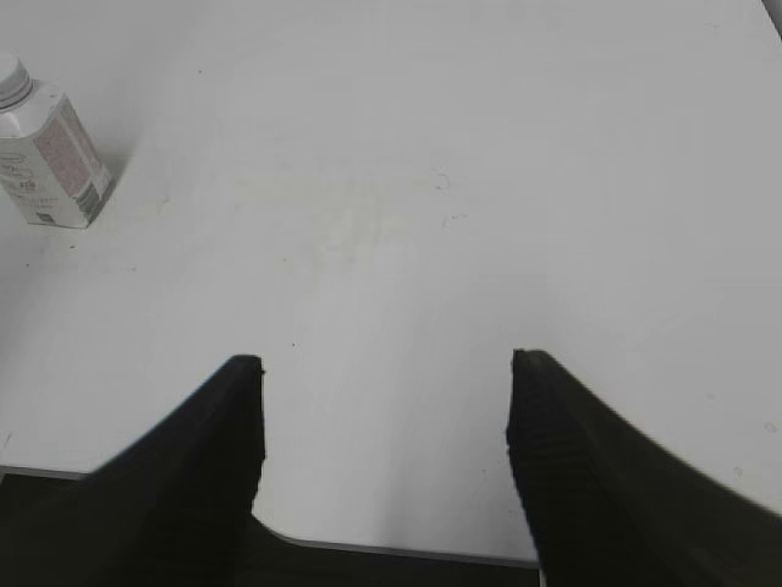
Q: Tapping the bottle at pixel (x=55, y=177) on its left edge sends it which way, toward the centre or away from the centre of the image?
A: toward the centre
Q: If y increases upward from the bottom of the image, is the y of the bottle at pixel (x=55, y=177) minus the y of the white ribbed cap at pixel (x=15, y=78) positive or negative?
A: negative
Q: Scanning the photo bottom row first and moving up, which gets encountered later, the white ribbed cap at pixel (x=15, y=78) or the bottle at pixel (x=55, y=177)?
A: the white ribbed cap
